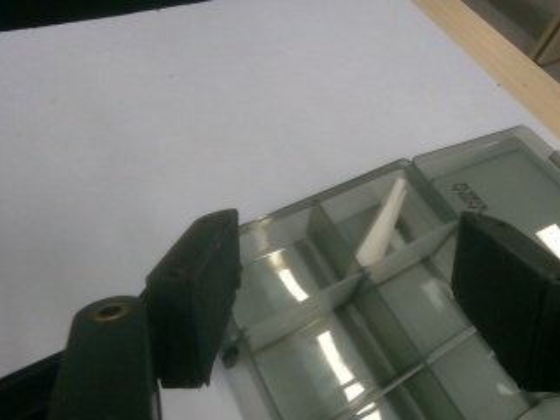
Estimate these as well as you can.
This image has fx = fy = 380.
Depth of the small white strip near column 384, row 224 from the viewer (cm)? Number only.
21.7
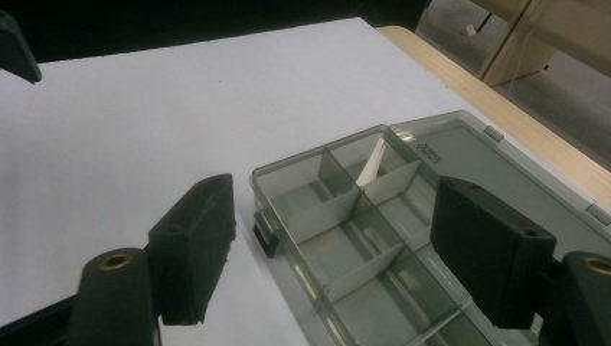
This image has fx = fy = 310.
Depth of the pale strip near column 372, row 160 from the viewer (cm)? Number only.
27.1
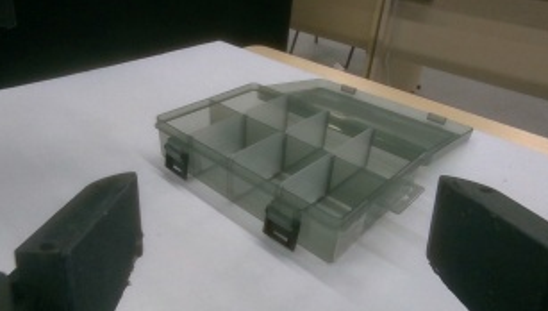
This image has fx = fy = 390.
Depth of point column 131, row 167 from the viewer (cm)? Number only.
34.4
